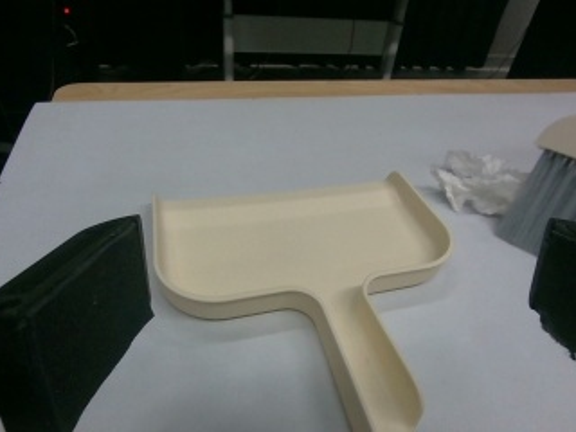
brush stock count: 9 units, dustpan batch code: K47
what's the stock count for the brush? The brush stock count is 9 units.
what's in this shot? A cream dustpan on a white tabletop, with a crumpled white tissue and a grey-bristled brush to the right and dark gripper fingers at the edges.
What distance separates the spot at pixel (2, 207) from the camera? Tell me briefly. Estimated at 255 mm.
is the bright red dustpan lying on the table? There's a dustpan on the table, but it's cream, not red.
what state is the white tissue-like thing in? crumpled up
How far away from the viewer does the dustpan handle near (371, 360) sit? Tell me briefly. About 187 mm from the camera.
